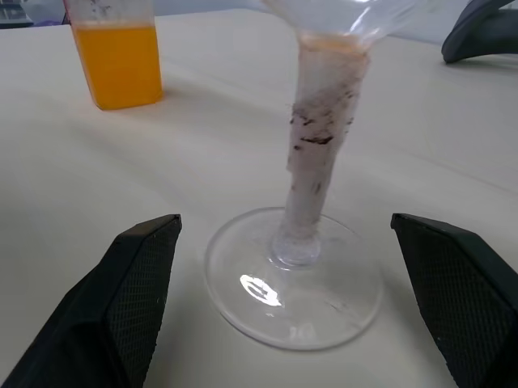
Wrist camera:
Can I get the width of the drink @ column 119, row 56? Approximately 5.3 centimetres.
